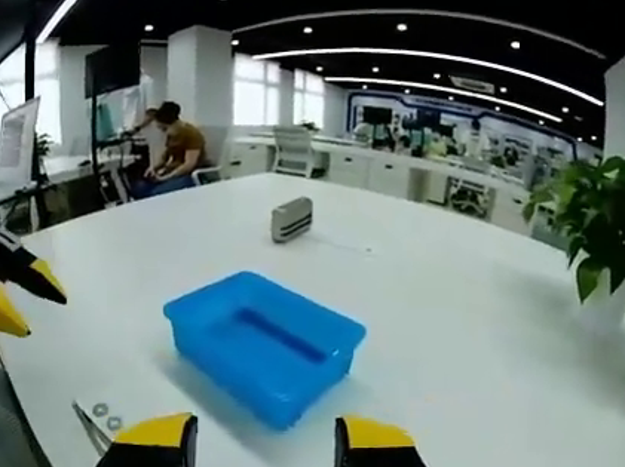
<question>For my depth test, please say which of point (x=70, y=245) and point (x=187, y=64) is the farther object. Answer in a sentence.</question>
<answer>Comparing point (x=70, y=245) with point (x=187, y=64), the object at greater depth is point (x=187, y=64).</answer>
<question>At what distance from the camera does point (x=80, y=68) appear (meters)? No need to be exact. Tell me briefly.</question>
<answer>The picture puts point (x=80, y=68) at a depth of 3.1 m.</answer>
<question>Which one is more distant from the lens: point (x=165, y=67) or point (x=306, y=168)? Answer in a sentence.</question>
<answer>Of point (x=165, y=67) and point (x=306, y=168), the more distant from the viewpoint is point (x=165, y=67).</answer>
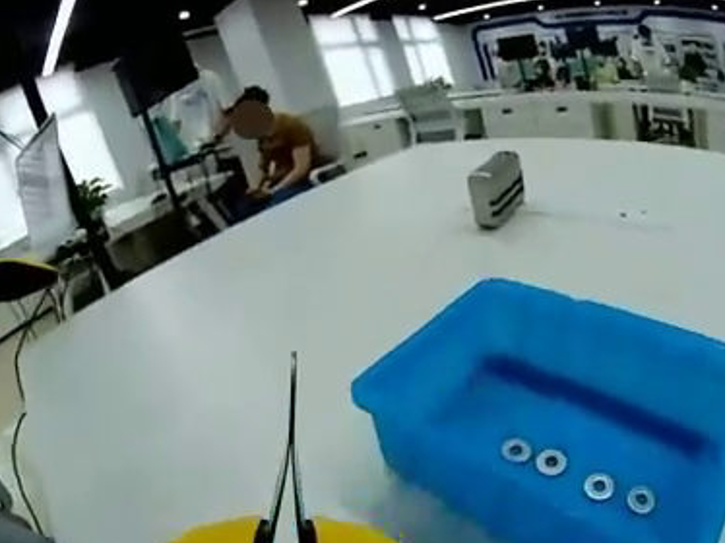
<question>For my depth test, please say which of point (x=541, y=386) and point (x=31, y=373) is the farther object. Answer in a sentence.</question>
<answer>Comparing point (x=541, y=386) with point (x=31, y=373), the object at greater depth is point (x=31, y=373).</answer>
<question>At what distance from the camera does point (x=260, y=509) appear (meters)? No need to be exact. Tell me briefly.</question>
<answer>The picture puts point (x=260, y=509) at a depth of 0.2 m.</answer>
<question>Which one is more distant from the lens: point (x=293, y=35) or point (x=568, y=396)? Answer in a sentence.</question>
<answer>Of point (x=293, y=35) and point (x=568, y=396), the more distant from the viewpoint is point (x=293, y=35).</answer>
